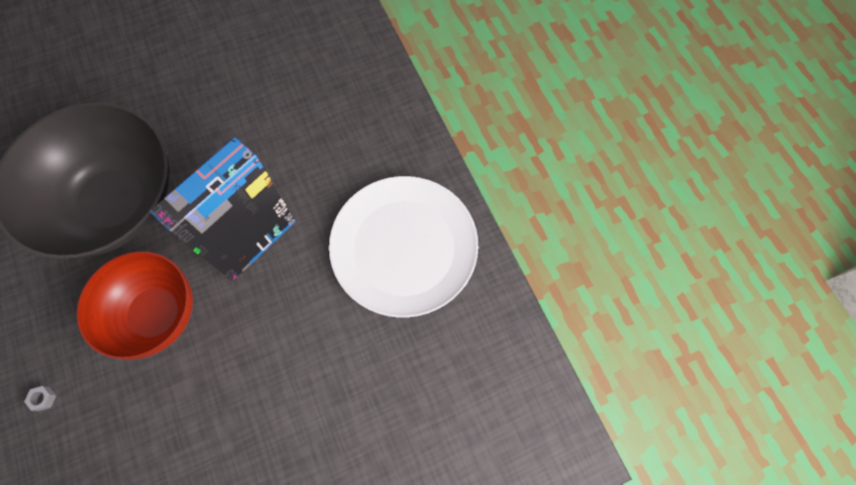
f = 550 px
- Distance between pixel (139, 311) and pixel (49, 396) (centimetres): 10.4
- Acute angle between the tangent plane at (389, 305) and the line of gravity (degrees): 65
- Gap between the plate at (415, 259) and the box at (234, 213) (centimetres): 4.3
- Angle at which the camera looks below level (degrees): 71
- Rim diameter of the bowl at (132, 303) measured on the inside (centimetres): 9.6
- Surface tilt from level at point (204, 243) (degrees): 90
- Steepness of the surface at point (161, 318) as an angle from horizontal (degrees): 0
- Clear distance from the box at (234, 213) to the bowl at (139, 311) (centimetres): 2.4
